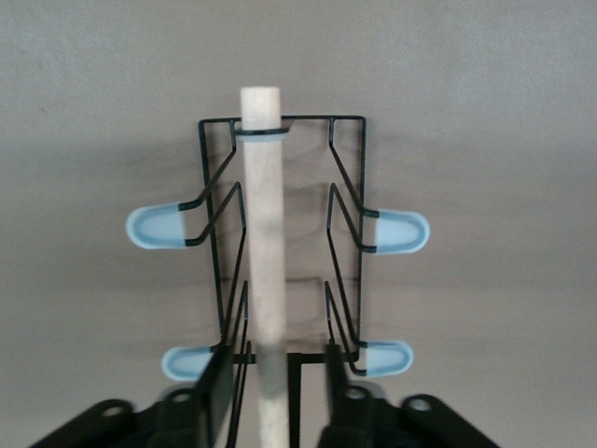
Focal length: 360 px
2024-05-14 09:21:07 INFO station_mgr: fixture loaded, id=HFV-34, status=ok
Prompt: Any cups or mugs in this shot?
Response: No, there aren't any cups or mugs in view.

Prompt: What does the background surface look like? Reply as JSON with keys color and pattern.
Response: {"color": "grey", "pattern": "plain"}

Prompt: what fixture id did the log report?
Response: HFV-34

Prompt: What is the Euclidean distance between point (526, 242) and the light wooden rod near (263, 252), in m? No need to be exact.
Response: 0.28

Prompt: camera to point (462, 357) distance pls
(in m) No need to be exact.
Response: 0.36

Prompt: Which is the far one, point (185, 127) or the light wooden rod near (263, 252)?
Response: point (185, 127)

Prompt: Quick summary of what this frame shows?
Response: A pale wooden rod runs up the middle of a black wire rack with light blue tips on its prongs, with black gripper parts at the bottom, all against a plain grey background.

